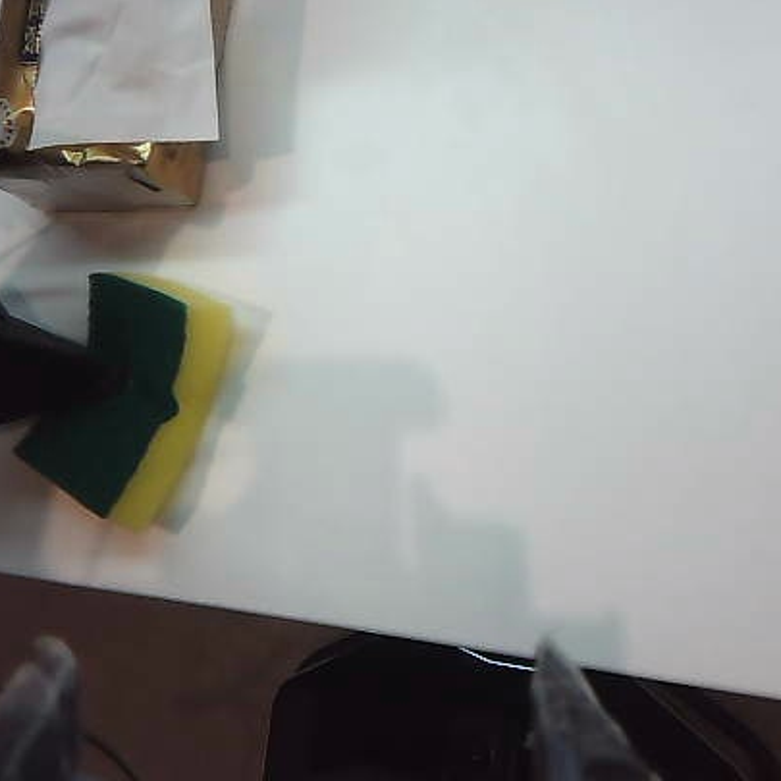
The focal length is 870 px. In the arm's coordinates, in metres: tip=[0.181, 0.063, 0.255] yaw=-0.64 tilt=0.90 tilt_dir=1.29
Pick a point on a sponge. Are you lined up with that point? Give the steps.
Sponge: pixel (141, 400)
Going straight down, the gripper lands at: (650, 600)
Error right in the image ≈ -0.207 m
Error up in the image ≈ 0.075 m
Image right, in the arm's axes = (cos(yaw), sin(yaw)) = (cos(-0.64), sin(-0.64)) = (0.802, -0.597)
Image up, in the arm's axes = (-sin(yaw), cos(yaw)) = (0.597, 0.802)
Move = error right × image right + error up × image up = -0.207 × (0.802, -0.597) + 0.075 × (0.597, 0.802) = (-0.121, 0.184) m
New position = tip + move = (0.181, 0.063) + (-0.121, 0.184) = (0.060, 0.247) m
Length of the move = √((-0.121)² + 0.184²) = 0.220 m
Lined up (within 0.02 m)? 0.220 ≥ 0.02, so no
